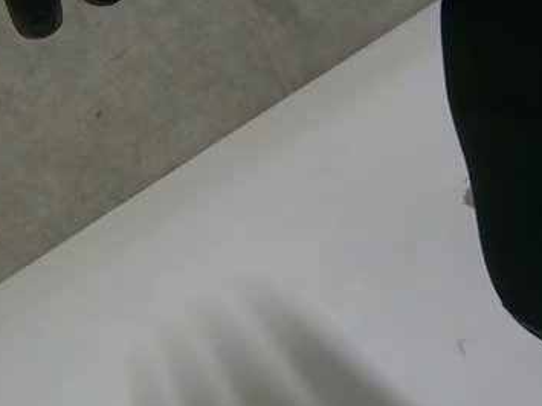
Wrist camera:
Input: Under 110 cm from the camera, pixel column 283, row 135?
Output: yes
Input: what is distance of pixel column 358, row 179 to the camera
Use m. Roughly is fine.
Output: 0.40 m
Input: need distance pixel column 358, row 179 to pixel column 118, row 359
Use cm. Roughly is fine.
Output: 19 cm
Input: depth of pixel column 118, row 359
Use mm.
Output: 347 mm
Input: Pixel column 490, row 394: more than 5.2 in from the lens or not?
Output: yes
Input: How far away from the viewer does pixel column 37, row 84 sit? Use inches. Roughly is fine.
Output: 25 in
